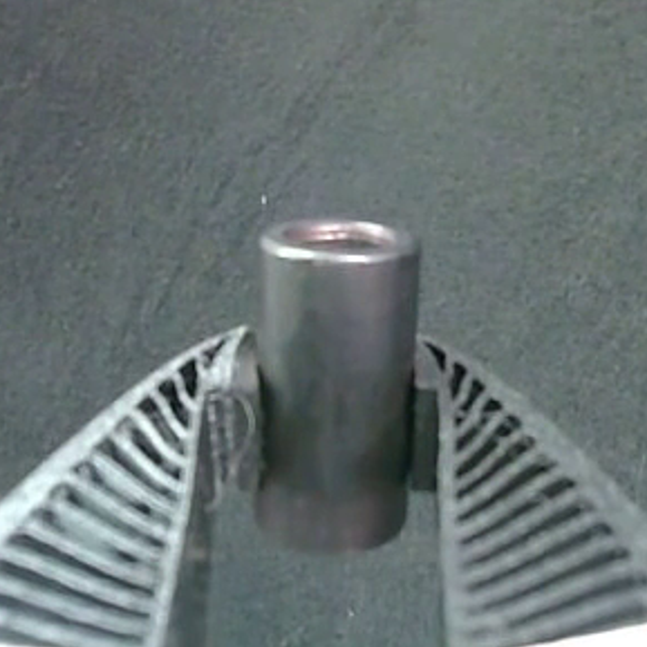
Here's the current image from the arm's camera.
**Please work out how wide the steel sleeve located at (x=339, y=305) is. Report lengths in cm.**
1.9 centimetres

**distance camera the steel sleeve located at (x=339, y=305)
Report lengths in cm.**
11.5 centimetres

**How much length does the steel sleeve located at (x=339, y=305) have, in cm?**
4.0 centimetres

